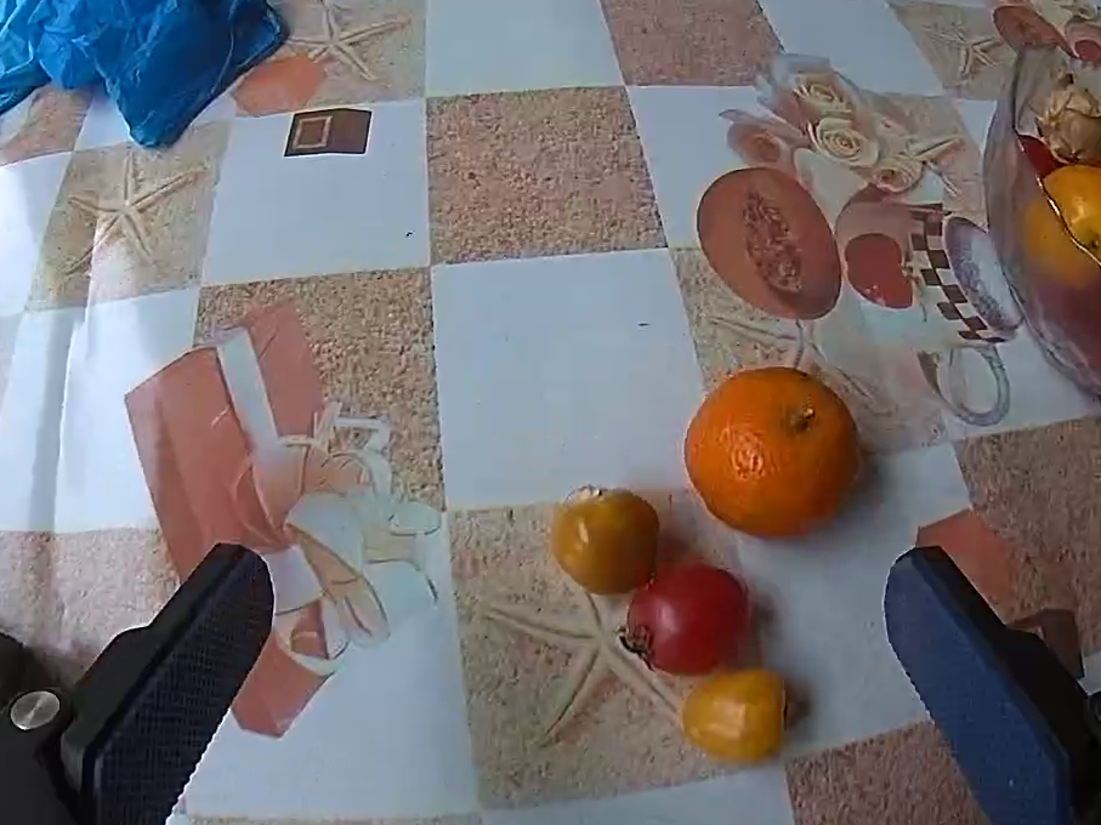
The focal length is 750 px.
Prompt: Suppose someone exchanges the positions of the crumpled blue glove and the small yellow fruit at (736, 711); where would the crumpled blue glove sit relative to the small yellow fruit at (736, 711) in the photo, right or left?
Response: right

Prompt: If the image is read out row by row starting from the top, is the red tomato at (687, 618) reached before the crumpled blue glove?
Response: no

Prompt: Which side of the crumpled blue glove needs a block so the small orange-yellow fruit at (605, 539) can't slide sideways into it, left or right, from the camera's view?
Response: right

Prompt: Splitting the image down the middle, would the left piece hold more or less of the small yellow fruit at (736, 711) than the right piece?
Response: less

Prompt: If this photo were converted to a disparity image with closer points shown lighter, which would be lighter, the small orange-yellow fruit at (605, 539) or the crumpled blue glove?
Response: the small orange-yellow fruit

